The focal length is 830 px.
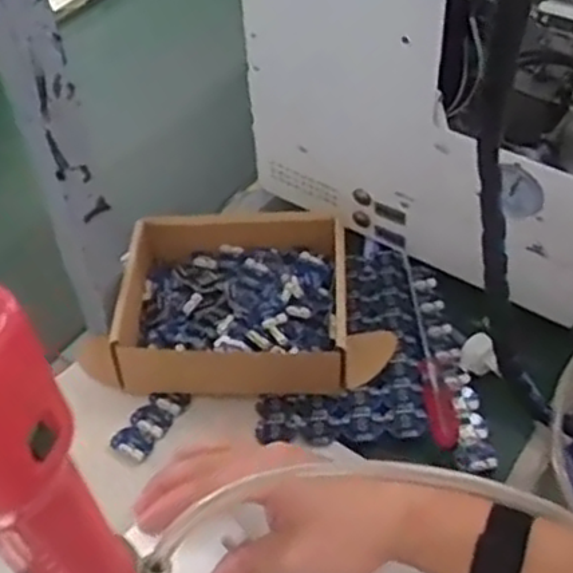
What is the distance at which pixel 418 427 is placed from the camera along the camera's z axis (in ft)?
1.917

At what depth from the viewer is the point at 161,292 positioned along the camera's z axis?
65.4 cm

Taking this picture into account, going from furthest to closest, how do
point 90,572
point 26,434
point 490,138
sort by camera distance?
1. point 490,138
2. point 90,572
3. point 26,434

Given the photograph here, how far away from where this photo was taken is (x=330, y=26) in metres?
0.575

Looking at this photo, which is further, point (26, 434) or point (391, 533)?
point (391, 533)

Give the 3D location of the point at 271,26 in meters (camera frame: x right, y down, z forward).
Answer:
(-0.012, -0.195, 0.608)

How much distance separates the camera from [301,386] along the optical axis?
23.67 inches

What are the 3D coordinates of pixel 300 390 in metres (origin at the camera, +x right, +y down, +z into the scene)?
(0.010, 0.073, 0.603)

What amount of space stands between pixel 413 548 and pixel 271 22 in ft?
1.237

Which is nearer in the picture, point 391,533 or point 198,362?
point 391,533

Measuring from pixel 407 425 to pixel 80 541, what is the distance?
1.162 ft

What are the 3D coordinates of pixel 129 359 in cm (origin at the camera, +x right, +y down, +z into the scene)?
(-10.9, 5.0, 58.7)

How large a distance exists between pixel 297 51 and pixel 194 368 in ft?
0.804

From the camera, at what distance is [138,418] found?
1.963ft

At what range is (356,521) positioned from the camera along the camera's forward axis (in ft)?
1.454

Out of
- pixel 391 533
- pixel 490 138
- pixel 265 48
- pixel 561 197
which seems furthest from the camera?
pixel 265 48

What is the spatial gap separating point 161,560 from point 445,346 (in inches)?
12.76

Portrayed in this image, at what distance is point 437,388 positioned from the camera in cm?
59.4

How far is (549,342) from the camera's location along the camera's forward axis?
65.3 cm

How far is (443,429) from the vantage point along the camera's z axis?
0.579 m

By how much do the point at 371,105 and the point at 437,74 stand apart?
2.70 inches

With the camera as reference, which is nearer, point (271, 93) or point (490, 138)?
point (490, 138)

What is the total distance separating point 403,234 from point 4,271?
1.857ft
